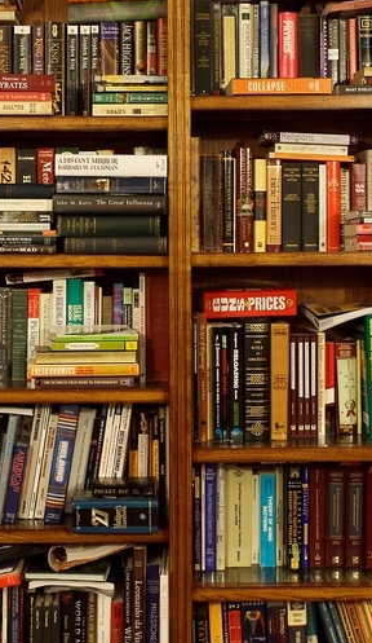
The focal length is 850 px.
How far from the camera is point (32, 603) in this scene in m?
1.95

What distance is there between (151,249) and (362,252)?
1.54 feet

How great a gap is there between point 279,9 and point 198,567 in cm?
133

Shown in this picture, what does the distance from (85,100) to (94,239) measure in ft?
1.11

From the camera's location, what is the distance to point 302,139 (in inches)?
76.4

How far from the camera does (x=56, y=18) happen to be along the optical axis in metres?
2.12

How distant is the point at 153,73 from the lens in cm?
195

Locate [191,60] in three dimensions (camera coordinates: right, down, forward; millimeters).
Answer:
(13, -586, 1870)

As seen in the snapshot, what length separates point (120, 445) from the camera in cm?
198

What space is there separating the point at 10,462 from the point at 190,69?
984mm

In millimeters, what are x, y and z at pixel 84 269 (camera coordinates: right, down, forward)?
(-240, -123, 2000)

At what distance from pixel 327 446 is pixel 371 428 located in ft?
0.42

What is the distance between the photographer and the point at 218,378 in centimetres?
194

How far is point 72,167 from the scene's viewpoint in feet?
6.21

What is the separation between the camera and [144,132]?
2.07m

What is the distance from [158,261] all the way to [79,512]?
58 cm

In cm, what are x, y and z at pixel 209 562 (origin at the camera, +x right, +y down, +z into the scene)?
(5, 55, 198)

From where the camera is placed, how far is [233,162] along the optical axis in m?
1.94
